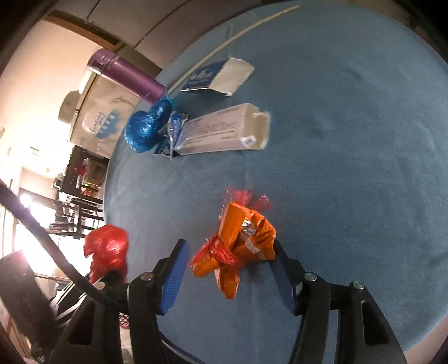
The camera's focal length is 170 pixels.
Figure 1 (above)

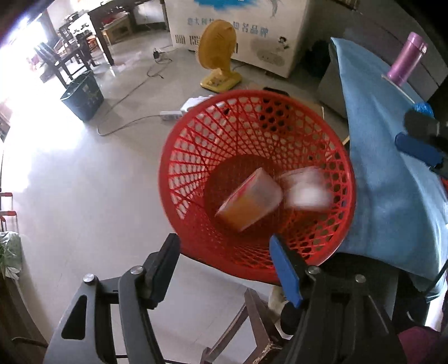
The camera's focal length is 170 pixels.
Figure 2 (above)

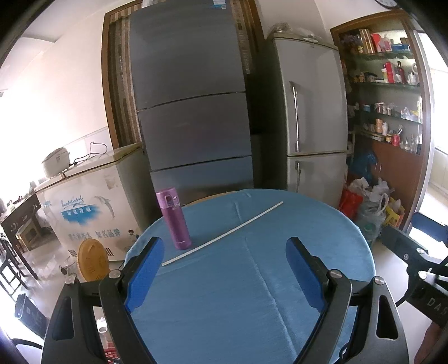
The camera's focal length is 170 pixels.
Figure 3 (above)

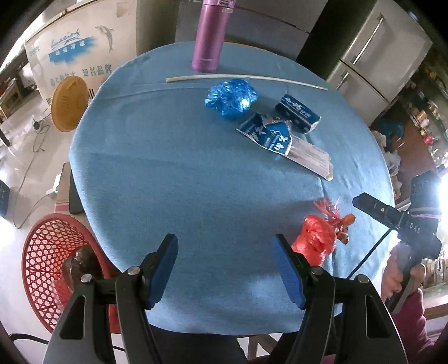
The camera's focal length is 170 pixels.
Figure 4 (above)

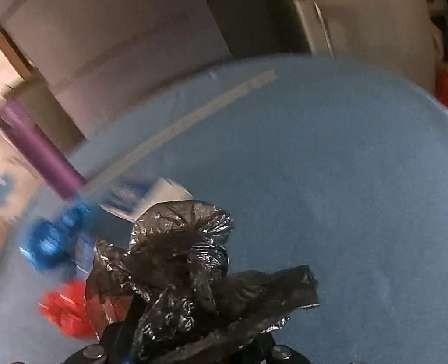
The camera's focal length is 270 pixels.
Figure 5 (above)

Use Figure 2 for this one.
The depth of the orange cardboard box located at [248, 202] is 20.8 cm.
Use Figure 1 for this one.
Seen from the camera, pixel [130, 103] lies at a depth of 89.6 cm.
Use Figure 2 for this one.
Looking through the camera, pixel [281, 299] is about 42.6 cm away.
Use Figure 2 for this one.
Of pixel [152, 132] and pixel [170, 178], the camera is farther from pixel [152, 132].
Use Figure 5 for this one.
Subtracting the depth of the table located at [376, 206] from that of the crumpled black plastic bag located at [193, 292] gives -14.2 cm.
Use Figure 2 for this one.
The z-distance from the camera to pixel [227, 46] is 72.3 cm.
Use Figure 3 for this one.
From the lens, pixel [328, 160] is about 101.2 cm away.
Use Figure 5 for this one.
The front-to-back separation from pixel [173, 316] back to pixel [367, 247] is 12.3 cm.
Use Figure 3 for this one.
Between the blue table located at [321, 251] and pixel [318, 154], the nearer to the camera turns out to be the blue table located at [321, 251].
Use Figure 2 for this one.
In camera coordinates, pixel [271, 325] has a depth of 29.2 cm.
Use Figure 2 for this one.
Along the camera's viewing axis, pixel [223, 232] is 24.7 cm out.
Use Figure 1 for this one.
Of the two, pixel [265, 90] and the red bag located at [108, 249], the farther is pixel [265, 90].
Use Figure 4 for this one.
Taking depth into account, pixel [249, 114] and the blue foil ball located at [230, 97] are 7.7 cm apart.
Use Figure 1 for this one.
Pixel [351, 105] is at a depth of 12.0 cm.
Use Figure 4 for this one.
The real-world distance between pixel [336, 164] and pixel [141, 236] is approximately 37.5 cm.
